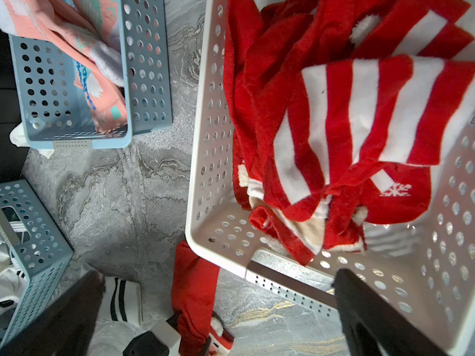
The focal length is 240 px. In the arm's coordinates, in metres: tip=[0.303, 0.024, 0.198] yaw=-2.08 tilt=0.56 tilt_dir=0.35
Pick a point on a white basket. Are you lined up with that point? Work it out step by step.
White basket: at (445, 278)
Where the gripper would land: (297, 179)
Gap right in the picture ≈ 0.113 m
Gap up in the picture ≈ -0.047 m
Picture right, in the arm's axes = (cos(yaw), sin(yaw)) = (cos(-2.08), sin(-2.08)) = (-0.487, -0.873)
Picture up, in the arm's axes = (-sin(yaw), cos(yaw)) = (0.873, -0.487)
Move = gap right × picture right + gap up × picture up = 0.113 × (-0.487, -0.873) + (-0.047) × (0.873, -0.487) = (-0.096, -0.076) m
Target = tip + move = (0.303, 0.024) + (-0.096, -0.076) = (0.207, -0.052) m
Length of the move = √((-0.096)² + (-0.076)²) = 0.122 m
Lined up (within 0.02 m)? 0.122 ≥ 0.02, so no
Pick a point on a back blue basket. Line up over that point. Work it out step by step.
Back blue basket: at (56, 116)
Where the gripper would land: (297, 179)
Gap right in the picture ≈ -0.355 m
Gap up in the picture ≈ 0.062 m
Picture right, in the arm's axes = (cos(yaw), sin(yaw)) = (cos(-2.08), sin(-2.08)) = (-0.487, -0.873)
Picture up, in the arm's axes = (-sin(yaw), cos(yaw)) = (0.873, -0.487)
Move = gap right × picture right + gap up × picture up = -0.355 × (-0.487, -0.873) + 0.062 × (0.873, -0.487) = (0.227, 0.280) m
Target = tip + move = (0.303, 0.024) + (0.227, 0.280) = (0.530, 0.304) m
Length of the move = √(0.227² + 0.280²) = 0.360 m
Lined up before the move (within 0.02 m)? 0.360 ≥ 0.02, so no
